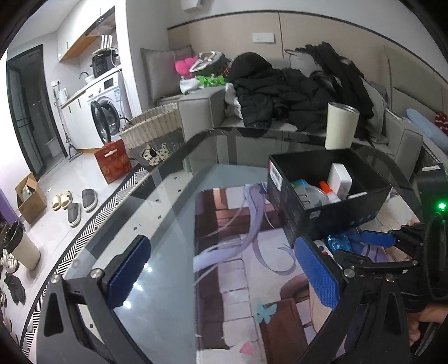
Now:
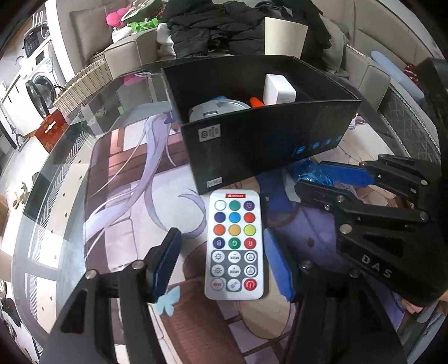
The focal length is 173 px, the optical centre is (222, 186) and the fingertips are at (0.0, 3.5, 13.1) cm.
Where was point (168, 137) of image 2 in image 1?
[265, 205]
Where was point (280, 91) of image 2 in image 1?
[343, 180]
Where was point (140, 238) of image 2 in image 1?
[250, 273]
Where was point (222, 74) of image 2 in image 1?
[303, 162]
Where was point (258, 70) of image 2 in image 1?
[326, 160]
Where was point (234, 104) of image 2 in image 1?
[316, 191]
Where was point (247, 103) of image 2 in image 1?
[320, 187]
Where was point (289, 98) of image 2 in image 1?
[348, 185]
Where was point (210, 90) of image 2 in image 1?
[295, 174]
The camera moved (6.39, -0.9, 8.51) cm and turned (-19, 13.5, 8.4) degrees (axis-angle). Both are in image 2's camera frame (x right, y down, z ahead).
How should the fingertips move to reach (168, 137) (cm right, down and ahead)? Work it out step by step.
Match in image 1: (265, 205)
Lens distortion: too large to triangulate
Estimated depth ≈ 18.8 cm
Right of the camera ≈ -6.3 cm
Down from the camera ≈ -5.7 cm
From the fingertips = (right, down, depth) − fingertips = (-6.3, -5.7, 18.8) − (0.0, 3.5, 13.1) = (-6.3, -9.2, 5.7) cm
Between the fingers? no
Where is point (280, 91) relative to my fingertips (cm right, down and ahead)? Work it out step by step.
Match in image 1: (343, 180)
Lens distortion: too large to triangulate
Estimated depth ≈ 16.1 cm
Right of the camera ≈ 6.4 cm
Down from the camera ≈ -10.5 cm
From the fingertips = (right, down, depth) − fingertips = (6.4, -10.5, 16.1) − (0.0, 3.5, 13.1) = (6.4, -14.0, 3.0) cm
Between the fingers? no
